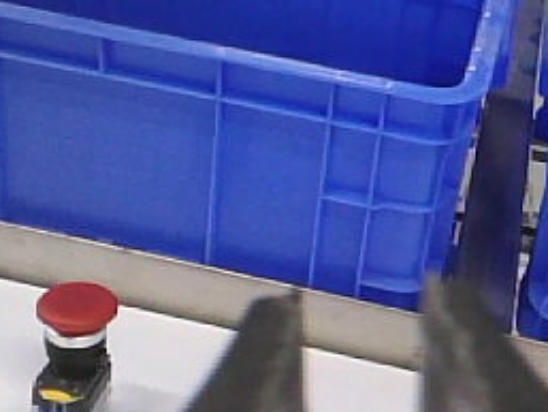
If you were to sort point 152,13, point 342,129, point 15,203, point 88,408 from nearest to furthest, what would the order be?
point 88,408 < point 342,129 < point 15,203 < point 152,13

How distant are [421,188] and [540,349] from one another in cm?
11.6

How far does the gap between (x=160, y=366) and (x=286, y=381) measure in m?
0.525

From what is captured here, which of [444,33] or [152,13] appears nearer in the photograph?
[444,33]

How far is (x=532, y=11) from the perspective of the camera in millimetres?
996

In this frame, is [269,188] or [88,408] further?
[269,188]

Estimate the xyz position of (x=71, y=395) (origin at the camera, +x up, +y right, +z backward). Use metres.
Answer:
(-0.089, -0.096, -0.524)

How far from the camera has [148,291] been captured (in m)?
0.657

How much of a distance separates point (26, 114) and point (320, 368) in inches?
8.90

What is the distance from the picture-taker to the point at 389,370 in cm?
62.6

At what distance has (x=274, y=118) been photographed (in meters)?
0.579

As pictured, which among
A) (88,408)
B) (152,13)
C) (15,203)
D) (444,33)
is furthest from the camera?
(152,13)

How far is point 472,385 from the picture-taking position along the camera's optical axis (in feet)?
0.298

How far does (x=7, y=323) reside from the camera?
2.075 ft

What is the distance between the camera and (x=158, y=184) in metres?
0.628

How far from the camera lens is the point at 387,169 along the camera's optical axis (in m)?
0.578

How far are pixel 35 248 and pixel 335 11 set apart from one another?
330mm

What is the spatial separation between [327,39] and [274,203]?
11.57 inches

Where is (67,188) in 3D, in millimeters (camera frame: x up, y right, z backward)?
(11, -125, -650)

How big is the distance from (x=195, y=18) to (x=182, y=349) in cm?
35.7

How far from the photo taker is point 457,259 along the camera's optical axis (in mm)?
656

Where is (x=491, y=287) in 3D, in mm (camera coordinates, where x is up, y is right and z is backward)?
(-49, 131, -638)

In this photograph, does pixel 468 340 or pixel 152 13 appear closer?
pixel 468 340
